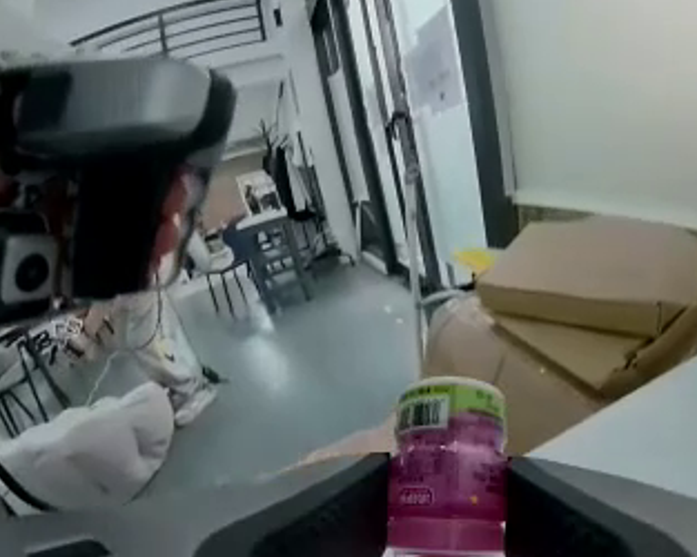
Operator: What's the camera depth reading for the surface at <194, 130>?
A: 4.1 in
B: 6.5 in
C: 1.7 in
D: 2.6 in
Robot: A: 4.1 in
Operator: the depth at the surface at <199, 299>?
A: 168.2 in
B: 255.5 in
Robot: A: 168.2 in
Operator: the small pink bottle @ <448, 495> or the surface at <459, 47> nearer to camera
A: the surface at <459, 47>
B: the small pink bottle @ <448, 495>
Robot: B: the small pink bottle @ <448, 495>
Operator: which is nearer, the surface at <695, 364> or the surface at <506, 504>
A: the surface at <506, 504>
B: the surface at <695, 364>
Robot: A: the surface at <506, 504>
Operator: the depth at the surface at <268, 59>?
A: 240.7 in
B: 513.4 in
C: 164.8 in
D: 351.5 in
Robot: C: 164.8 in
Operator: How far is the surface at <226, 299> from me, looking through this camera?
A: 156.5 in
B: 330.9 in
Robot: A: 156.5 in
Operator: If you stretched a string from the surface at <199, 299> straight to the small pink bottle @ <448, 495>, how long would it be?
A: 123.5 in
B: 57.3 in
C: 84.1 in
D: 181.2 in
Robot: D: 181.2 in
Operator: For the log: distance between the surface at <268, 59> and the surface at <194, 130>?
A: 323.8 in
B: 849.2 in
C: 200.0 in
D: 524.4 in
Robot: C: 200.0 in
